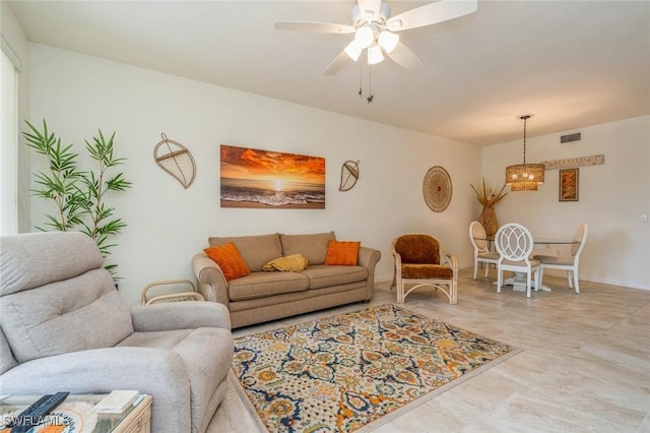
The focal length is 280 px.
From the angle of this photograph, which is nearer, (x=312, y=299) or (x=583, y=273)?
(x=312, y=299)

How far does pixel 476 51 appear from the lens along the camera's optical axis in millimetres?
2596

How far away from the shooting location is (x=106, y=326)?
4.86 ft

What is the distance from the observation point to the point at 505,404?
1.68 m

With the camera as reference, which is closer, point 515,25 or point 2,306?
point 2,306

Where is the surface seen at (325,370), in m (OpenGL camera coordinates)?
(0.00, -1.14, -2.05)

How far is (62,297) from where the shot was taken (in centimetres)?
133

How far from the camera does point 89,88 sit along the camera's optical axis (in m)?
2.74

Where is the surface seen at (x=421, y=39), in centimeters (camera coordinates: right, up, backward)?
(85, 154, -241)

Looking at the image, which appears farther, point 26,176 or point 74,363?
point 26,176

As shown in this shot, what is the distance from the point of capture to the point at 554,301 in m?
3.71

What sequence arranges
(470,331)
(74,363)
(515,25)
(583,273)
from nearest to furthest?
1. (74,363)
2. (515,25)
3. (470,331)
4. (583,273)

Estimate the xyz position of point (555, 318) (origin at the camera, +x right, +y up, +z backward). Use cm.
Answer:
(255, -113, -307)

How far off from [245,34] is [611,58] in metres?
3.49

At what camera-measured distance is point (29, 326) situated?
1.16 metres

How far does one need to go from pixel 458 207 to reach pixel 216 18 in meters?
5.49

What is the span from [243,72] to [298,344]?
285 cm

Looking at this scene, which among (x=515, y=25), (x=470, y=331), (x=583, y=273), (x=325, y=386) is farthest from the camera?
(x=583, y=273)

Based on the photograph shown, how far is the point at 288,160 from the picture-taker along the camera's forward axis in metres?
3.86

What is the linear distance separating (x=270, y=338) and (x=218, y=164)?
213 centimetres

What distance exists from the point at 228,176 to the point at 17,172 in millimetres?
1771

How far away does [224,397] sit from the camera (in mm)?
1731

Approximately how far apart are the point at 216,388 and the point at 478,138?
6166 mm
